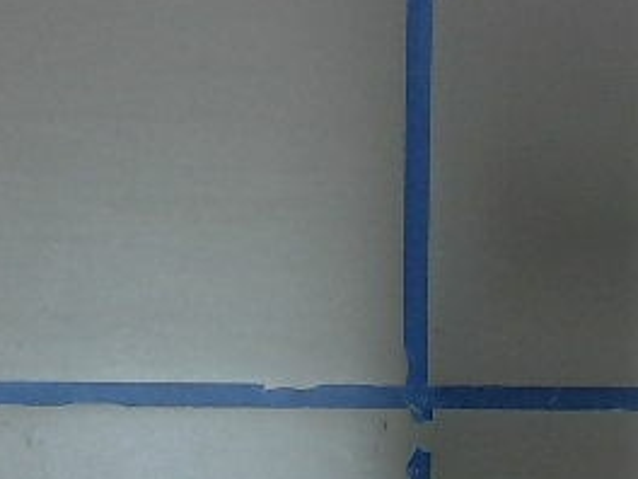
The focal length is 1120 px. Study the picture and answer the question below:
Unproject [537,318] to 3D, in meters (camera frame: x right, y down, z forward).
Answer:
(0.089, 0.032, 0.449)

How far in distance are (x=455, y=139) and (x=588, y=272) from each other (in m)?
0.076

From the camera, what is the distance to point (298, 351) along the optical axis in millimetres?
455

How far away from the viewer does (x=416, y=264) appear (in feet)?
1.478

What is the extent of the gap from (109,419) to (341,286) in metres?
0.110

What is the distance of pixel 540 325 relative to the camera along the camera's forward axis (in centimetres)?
44.9

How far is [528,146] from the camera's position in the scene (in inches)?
17.56

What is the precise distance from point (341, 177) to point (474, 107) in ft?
0.194

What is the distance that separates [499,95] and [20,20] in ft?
0.621

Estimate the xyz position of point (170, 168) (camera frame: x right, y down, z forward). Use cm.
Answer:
(-5.9, -2.8, 45.3)

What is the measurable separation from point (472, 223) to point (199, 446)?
0.472 feet

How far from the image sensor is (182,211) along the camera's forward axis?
1.489ft

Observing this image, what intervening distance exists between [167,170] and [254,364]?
0.278 feet

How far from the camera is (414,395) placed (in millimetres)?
453

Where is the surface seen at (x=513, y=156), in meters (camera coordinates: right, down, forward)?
(0.077, -0.033, 0.446)

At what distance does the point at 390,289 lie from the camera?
1.482 feet

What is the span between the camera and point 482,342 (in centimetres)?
45.1

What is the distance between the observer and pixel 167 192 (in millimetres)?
454
